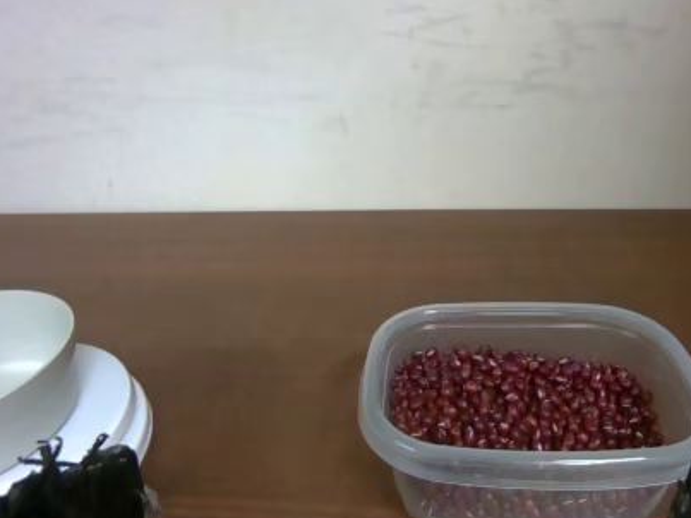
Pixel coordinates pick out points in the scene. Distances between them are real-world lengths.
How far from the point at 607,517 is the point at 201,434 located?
0.23 metres

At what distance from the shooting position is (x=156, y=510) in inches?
11.72

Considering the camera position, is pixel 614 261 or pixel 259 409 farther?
pixel 614 261

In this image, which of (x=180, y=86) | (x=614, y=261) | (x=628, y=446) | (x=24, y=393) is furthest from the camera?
(x=180, y=86)

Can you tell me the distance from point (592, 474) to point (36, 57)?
2.084 feet

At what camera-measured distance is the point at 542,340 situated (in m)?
0.30

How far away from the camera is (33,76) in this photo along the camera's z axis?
0.61 m

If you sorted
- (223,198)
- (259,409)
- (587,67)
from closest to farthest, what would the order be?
(259,409) < (587,67) < (223,198)

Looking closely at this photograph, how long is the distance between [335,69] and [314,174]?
11.4 centimetres

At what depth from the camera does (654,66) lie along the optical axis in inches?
20.06

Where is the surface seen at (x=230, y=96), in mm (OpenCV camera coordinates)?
(-115, -166, 594)

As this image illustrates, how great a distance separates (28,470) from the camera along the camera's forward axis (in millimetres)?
281

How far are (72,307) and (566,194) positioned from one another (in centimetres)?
48.8

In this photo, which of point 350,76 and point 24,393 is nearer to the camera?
point 24,393

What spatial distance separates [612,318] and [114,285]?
418mm

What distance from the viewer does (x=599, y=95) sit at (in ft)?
1.74

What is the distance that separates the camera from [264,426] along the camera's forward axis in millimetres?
348

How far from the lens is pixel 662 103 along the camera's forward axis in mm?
524

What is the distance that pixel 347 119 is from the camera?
58.6 centimetres

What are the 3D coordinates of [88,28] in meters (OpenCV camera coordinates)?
(-0.248, -0.225, 0.583)

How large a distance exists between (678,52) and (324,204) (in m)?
0.39

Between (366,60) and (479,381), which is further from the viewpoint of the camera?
(366,60)

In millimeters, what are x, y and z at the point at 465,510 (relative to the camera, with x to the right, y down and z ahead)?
(55, 114, 245)
